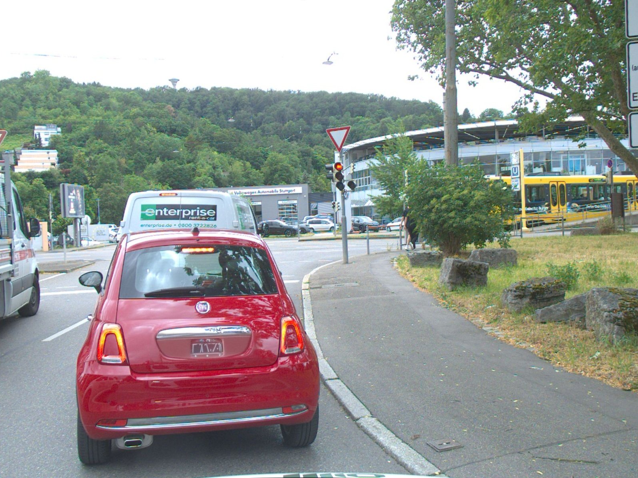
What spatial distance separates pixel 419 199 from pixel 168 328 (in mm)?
15314

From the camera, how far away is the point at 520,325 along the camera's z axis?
8279 mm

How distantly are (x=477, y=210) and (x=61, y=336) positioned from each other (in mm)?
12116

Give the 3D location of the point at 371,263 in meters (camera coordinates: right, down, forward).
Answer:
(1.50, 0.66, 18.68)

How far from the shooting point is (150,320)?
13.2 feet

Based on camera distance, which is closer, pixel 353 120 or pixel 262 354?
pixel 262 354

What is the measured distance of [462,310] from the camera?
974 cm

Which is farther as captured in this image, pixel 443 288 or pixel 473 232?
pixel 473 232

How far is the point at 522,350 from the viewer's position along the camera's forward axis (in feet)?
23.5

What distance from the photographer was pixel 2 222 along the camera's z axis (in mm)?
8656

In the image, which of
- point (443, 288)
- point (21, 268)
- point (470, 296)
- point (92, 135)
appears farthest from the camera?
point (92, 135)

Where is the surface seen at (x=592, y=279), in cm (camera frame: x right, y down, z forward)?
(510, 71, 1216)

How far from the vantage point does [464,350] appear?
7.25 m

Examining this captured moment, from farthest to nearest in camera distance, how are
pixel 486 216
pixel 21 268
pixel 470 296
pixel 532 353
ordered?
pixel 486 216, pixel 470 296, pixel 21 268, pixel 532 353

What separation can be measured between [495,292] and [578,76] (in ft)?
15.2

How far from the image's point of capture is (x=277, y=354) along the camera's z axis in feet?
13.5

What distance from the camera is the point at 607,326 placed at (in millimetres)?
6963

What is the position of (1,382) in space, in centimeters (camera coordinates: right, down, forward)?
(-319, 138, 639)

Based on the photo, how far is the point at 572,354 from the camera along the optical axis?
6569 mm

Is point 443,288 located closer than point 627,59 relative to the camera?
No

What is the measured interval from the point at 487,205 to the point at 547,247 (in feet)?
12.3

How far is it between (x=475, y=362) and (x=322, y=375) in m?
2.92

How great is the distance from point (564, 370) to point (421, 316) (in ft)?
11.0
